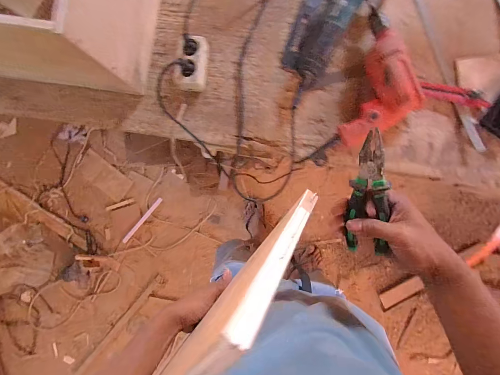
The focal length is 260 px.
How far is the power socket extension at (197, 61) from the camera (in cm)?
57.1
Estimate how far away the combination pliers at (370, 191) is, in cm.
33.8
